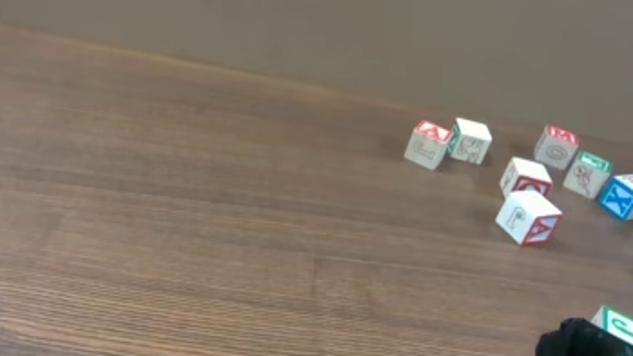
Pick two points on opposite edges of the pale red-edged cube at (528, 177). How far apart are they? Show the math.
True size ≈ 3.6 cm
Edges: (503, 177), (548, 177)
Size in the image = 548 − 503 = 45 px
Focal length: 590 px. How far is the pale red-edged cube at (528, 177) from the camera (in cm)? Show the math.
Distance from the camera = focal length × true size ÷ size in the image = 590 × 3.6 ÷ 45 = 47.2 cm
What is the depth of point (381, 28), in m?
0.608
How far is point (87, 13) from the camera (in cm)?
59.5
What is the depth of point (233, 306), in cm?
33.5
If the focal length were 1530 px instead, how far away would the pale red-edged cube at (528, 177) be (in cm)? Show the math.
Distance from the camera = focal length × true size ÷ size in the image = 1530 × 3.6 ÷ 45 = 122.4 cm
